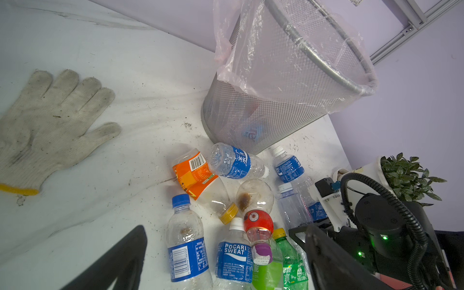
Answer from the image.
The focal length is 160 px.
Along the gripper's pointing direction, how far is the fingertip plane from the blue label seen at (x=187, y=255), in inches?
3.2
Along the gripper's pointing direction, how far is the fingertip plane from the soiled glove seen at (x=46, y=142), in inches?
6.7
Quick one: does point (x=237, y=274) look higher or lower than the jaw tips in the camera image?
lower
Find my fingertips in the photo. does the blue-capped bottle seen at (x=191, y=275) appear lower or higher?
lower
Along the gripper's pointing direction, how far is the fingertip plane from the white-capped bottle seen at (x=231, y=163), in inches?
8.2
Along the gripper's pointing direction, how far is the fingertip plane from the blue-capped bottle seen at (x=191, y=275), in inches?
2.6
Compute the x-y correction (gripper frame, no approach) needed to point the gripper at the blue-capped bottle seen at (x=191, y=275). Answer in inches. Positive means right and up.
(-2.0, -6.7)
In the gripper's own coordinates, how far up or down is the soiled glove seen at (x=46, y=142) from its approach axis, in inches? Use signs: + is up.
-1.1
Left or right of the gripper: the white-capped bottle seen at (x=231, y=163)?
right
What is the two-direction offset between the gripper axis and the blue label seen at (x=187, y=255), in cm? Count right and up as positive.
(-5.6, -15.6)
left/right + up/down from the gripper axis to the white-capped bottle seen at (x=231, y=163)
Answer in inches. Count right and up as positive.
(0.4, -3.6)
